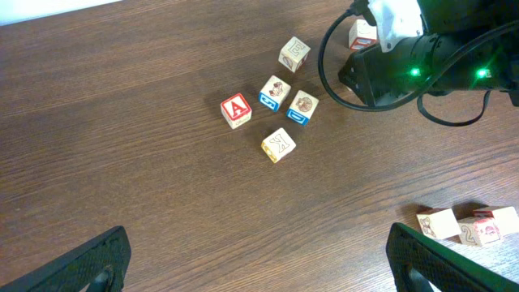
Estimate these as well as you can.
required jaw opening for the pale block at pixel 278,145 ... 3.5 cm
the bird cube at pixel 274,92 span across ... 3.1 cm
